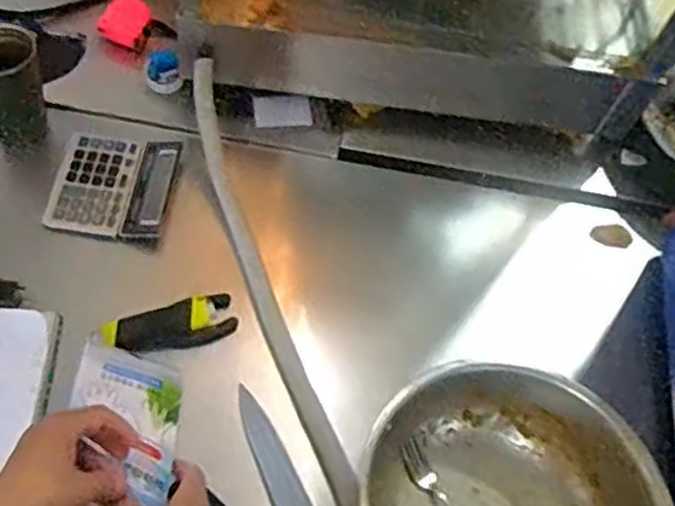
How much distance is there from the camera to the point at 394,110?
3.308 feet

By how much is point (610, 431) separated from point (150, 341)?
466 mm

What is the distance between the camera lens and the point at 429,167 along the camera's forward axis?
40.94 inches

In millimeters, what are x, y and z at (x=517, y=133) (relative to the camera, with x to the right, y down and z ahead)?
(232, -160, 1022)

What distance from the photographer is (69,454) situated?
1.862 feet

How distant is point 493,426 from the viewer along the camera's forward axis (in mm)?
821

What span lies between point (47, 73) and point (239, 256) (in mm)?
368

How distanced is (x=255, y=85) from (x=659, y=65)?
1.572 ft

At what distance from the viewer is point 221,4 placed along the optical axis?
89.7cm

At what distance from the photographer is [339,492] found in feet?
2.540

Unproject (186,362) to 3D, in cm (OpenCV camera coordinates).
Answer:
(-16.9, 12.2, 80.9)

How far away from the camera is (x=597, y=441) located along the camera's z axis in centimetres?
75.8

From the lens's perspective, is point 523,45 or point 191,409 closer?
point 191,409

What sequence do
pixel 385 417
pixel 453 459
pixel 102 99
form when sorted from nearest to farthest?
pixel 385 417, pixel 453 459, pixel 102 99

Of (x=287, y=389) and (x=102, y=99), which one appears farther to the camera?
(x=102, y=99)

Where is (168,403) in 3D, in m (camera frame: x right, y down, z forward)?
(-0.176, 0.155, 0.750)

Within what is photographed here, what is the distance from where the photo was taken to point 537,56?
3.184ft

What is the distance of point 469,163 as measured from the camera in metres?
1.041

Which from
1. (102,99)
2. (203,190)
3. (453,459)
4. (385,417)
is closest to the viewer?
(385,417)

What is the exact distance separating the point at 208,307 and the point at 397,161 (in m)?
0.360

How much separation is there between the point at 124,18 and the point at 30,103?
0.590ft

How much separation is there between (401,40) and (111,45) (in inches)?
15.55
